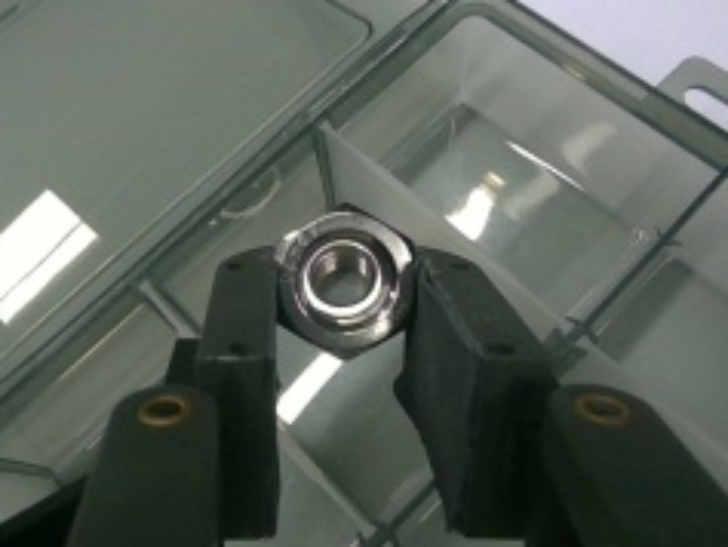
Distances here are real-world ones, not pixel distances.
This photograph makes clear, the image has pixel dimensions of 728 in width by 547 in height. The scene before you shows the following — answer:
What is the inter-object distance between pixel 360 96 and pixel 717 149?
0.227 feet

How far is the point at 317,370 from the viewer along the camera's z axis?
0.522 ft

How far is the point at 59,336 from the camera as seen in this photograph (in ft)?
0.40

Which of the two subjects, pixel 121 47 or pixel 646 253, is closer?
pixel 646 253

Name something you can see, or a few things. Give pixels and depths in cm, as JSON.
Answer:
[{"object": "steel nut", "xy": [345, 278], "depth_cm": 9.0}, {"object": "box", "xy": [622, 152], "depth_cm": 15.0}]

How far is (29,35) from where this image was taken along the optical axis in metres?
0.20

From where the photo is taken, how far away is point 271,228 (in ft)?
0.54

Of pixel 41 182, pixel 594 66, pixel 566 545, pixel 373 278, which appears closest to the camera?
pixel 566 545

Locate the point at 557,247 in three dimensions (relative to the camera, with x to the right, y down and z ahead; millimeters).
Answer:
(46, -6, 168)

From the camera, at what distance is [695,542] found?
1.92 inches

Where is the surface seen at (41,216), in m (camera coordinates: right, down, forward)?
(-0.089, -0.016, 0.174)

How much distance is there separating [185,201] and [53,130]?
0.165 ft

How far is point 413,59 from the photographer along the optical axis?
0.15m

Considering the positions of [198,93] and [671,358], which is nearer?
[671,358]

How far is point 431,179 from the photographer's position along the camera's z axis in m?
0.18

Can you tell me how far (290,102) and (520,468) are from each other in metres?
0.14

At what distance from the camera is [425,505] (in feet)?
0.49
